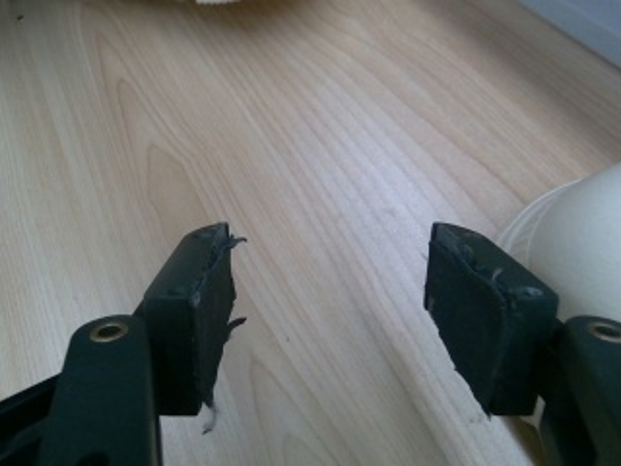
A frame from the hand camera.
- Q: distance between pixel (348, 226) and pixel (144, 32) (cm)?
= 19.0
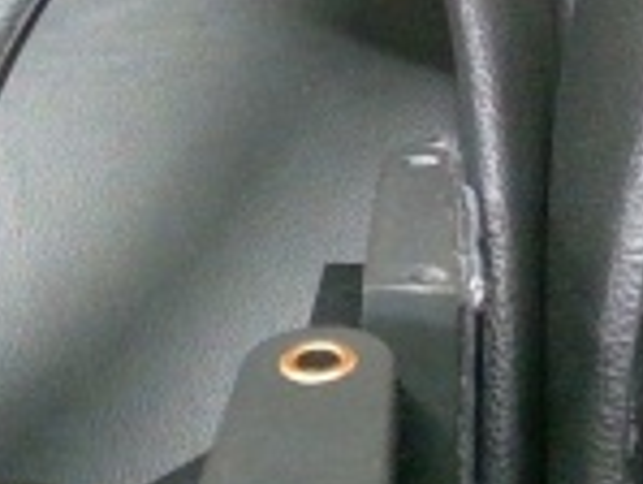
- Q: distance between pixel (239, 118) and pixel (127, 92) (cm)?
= 2.2
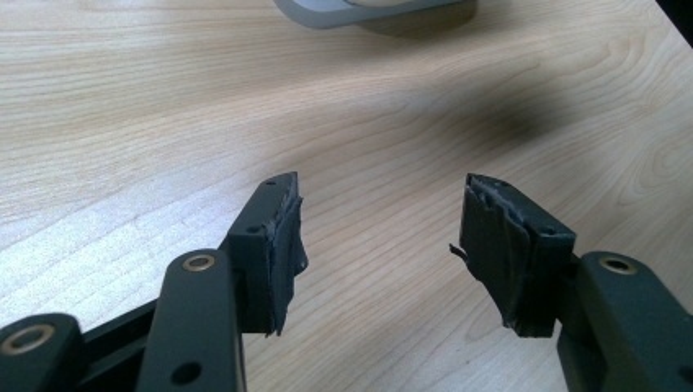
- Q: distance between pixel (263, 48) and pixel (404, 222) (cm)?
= 12.3
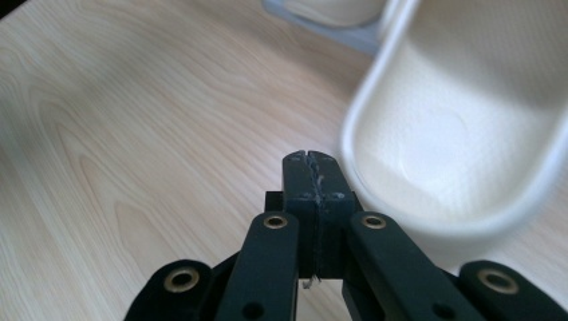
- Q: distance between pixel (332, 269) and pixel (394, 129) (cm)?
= 12.9
